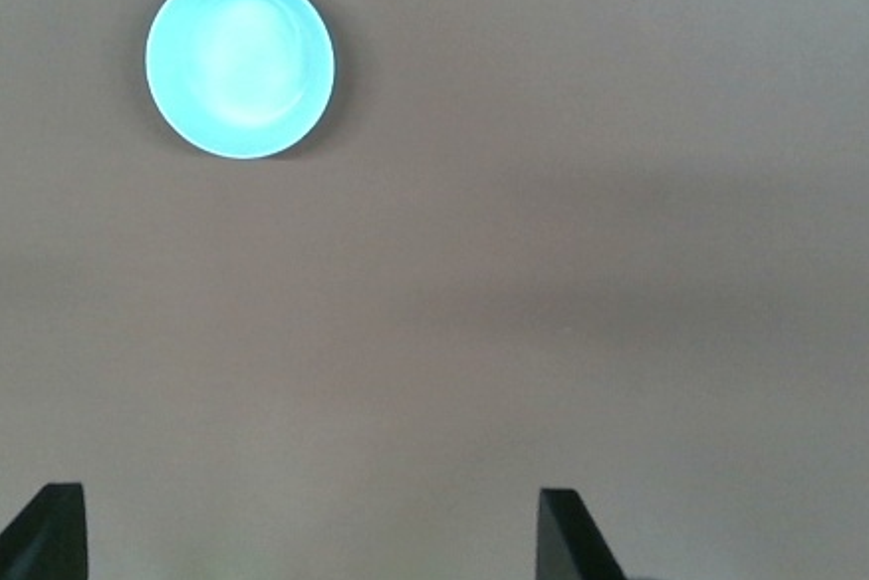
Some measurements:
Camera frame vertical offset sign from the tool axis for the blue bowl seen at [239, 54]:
up
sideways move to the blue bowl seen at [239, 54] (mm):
left 76
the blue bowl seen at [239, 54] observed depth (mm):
530
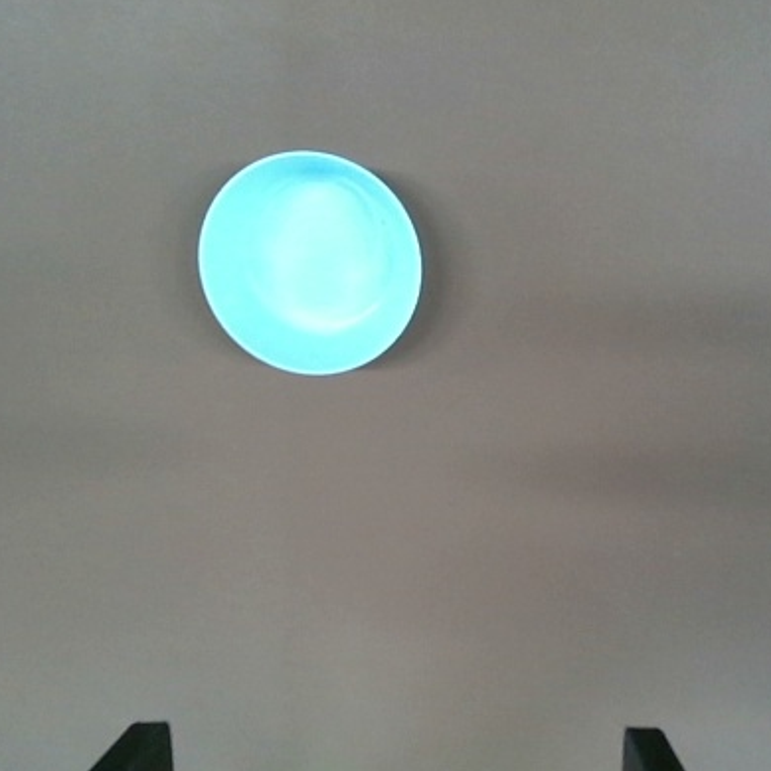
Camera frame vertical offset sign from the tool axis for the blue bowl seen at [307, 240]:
up
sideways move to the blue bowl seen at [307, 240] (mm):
left 74
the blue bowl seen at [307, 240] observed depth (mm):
450
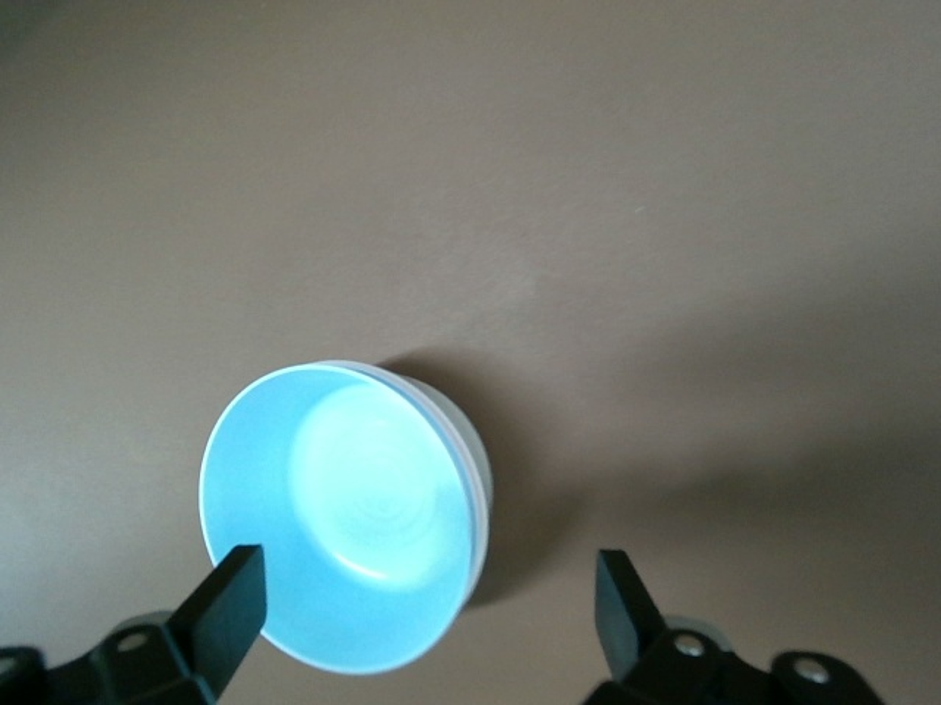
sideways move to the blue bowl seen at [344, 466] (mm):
left 48
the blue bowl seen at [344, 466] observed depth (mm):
261
